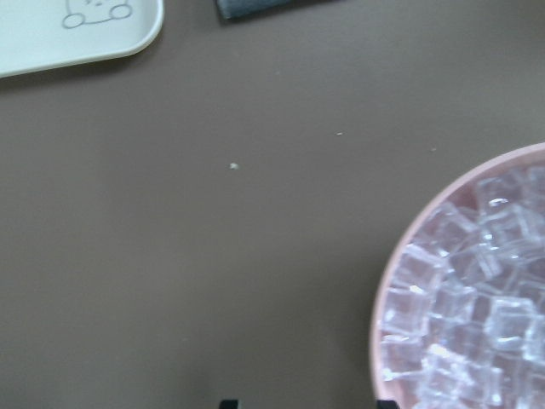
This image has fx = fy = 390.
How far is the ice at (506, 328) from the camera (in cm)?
22.7
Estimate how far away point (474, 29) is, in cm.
29.5
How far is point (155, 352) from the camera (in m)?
0.304
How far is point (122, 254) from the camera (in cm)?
31.2
